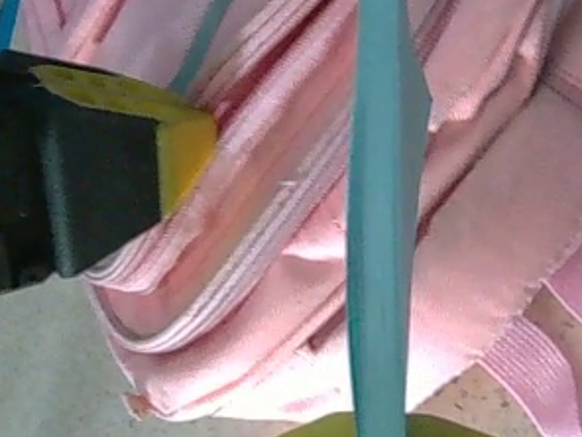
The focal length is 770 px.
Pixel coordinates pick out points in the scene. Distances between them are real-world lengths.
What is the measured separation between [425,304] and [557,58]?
86 mm

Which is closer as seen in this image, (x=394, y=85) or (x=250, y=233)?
(x=394, y=85)

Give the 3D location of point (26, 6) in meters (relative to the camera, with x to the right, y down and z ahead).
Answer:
(-0.170, -0.137, 0.510)

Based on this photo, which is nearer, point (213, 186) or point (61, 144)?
point (61, 144)

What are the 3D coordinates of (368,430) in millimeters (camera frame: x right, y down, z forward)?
(7, 19, 71)

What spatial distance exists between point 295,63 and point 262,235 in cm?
5.7

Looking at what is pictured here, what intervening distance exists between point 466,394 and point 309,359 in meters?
0.061

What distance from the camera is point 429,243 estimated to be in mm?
237

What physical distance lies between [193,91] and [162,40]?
53 millimetres

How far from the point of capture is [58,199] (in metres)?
0.239

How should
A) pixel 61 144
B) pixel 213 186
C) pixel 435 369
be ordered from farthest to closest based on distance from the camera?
pixel 213 186
pixel 435 369
pixel 61 144

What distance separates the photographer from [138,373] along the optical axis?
0.320 meters

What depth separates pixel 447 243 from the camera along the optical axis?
0.770 ft

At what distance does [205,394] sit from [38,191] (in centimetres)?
10.7

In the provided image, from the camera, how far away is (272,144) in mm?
261

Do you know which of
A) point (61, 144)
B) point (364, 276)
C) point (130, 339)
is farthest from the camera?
point (130, 339)

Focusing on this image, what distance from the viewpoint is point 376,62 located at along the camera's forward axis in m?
0.077

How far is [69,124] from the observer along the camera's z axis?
23.1cm

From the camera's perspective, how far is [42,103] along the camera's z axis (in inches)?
9.14

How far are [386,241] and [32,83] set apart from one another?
19.4cm

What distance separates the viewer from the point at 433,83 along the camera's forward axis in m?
0.226

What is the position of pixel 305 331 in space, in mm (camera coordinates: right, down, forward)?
(6, 39, 274)

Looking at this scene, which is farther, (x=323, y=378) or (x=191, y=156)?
(x=323, y=378)
